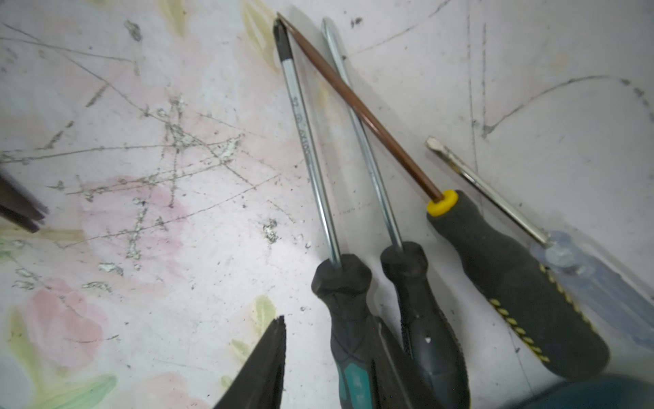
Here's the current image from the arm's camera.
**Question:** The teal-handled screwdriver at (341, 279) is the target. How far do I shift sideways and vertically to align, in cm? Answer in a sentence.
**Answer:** Correction is 0.7 centimetres to the right and 1.2 centimetres up.

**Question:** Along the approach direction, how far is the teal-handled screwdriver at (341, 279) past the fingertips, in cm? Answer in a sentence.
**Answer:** That'd be 1.5 centimetres.

